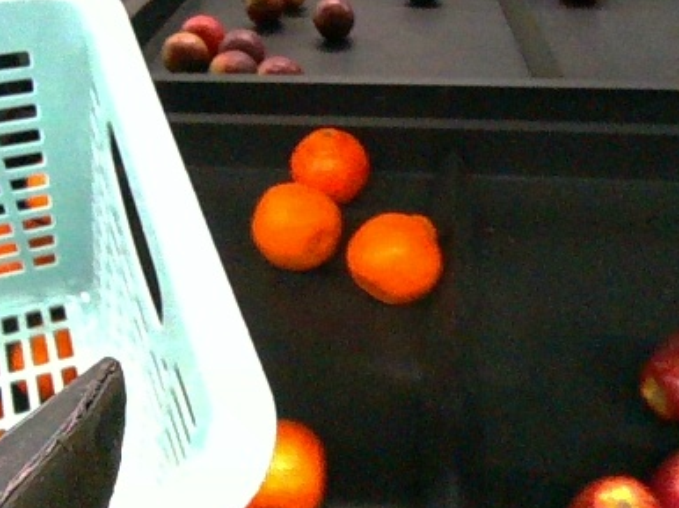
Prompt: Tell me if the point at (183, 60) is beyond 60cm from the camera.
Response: Yes.

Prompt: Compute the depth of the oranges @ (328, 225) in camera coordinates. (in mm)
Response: 705mm.

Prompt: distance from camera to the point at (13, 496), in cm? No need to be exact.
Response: 7cm.

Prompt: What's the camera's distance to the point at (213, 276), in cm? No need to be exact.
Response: 23cm.

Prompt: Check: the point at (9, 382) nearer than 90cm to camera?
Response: Yes.

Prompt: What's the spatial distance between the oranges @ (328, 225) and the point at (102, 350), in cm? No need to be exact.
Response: 33cm.

